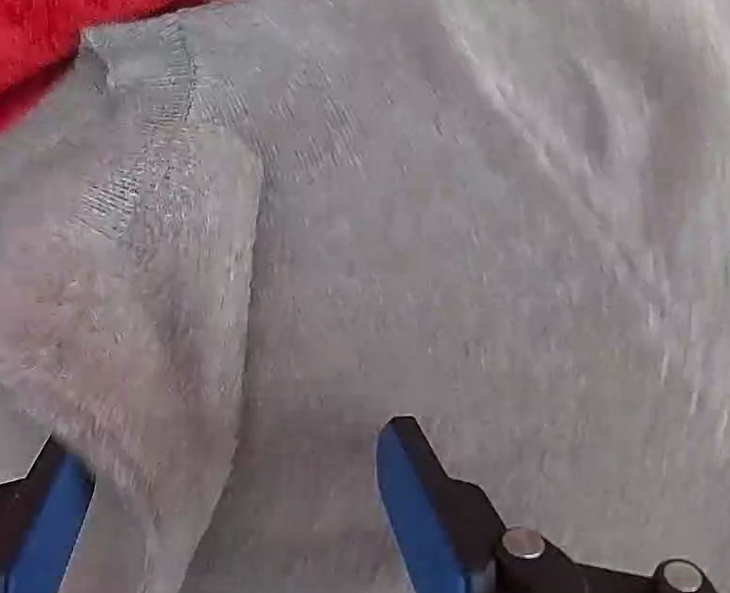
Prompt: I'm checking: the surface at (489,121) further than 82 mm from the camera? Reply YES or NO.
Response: YES

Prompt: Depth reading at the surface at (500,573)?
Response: Roughly 77 mm

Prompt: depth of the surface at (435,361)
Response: Roughly 140 mm

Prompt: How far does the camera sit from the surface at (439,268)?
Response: Roughly 145 mm

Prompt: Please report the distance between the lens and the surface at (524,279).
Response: Roughly 140 mm

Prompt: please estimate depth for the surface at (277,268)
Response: Roughly 153 mm

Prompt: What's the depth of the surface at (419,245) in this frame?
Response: Roughly 147 mm

